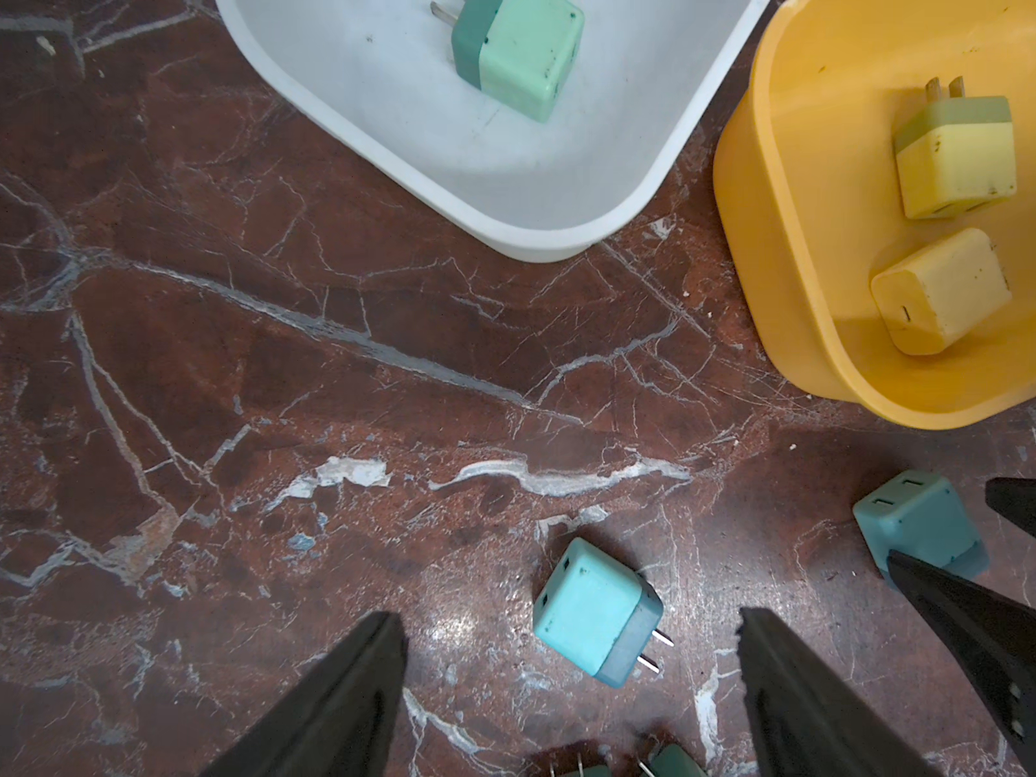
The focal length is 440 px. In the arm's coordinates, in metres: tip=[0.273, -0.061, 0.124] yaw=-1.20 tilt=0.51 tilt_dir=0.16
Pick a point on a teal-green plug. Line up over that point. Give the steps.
Teal-green plug: pixel (513, 39)
Spot straight below the gripper: (543, 506)
Gap right in the picture ≈ -0.013 m
Gap up in the picture ≈ 0.187 m
Picture right, in the arm's axes = (cos(yaw), sin(yaw)) = (cos(-1.20), sin(-1.20)) = (0.362, -0.932)
Picture up, in the arm's axes = (-sin(yaw), cos(yaw)) = (0.932, 0.362)
Move = gap right · picture right + gap up · picture up = -0.013 · (0.362, -0.932) + 0.187 · (0.932, 0.362) = (0.170, 0.080) m
Target = tip + move = (0.273, -0.061) + (0.170, 0.080) = (0.443, 0.019) m
Length of the move = √(0.170² + 0.080²) = 0.188 m
Lined up before moving (within 0.02 m)? 0.188 ≥ 0.02, so no
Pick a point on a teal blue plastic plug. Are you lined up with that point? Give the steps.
Teal blue plastic plug: pixel (595, 608)
Spot straight below the gripper: (543, 506)
Gap right in the picture ≈ 0.021 m
Gap up in the picture ≈ -0.035 m
Picture right, in the arm's axes = (cos(yaw), sin(yaw)) = (cos(-1.20), sin(-1.20)) = (0.362, -0.932)
Picture up, in the arm's axes = (-sin(yaw), cos(yaw)) = (0.932, 0.362)
Move = gap right · picture right + gap up · picture up = 0.021 · (0.362, -0.932) + (-0.035) · (0.932, 0.362) = (-0.025, -0.032) m
Target = tip + move = (0.273, -0.061) + (-0.025, -0.032) = (0.248, -0.093) m
Length of the move = √((-0.025)² + (-0.032)²) = 0.041 m
Lined up (within 0.02 m)? 0.041 ≥ 0.02, so no
